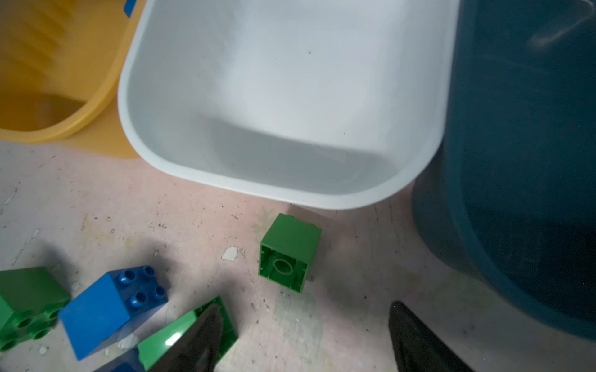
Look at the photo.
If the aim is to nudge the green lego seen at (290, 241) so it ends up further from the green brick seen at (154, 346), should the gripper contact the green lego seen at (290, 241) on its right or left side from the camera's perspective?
left
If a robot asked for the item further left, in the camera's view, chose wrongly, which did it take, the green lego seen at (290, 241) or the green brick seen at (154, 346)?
the green lego
